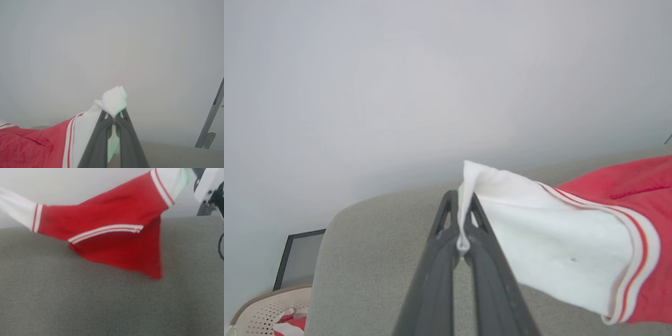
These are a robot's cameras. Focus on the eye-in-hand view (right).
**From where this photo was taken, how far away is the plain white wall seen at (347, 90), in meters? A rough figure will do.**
~0.46 meters.

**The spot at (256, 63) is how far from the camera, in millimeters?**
~410 millimeters.

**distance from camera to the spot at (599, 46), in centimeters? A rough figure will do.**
~43 centimeters.

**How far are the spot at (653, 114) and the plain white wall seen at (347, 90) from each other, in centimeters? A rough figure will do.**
~73 centimeters.

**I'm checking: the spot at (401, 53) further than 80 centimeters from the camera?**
No.

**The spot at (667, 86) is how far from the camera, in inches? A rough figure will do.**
~20 inches.

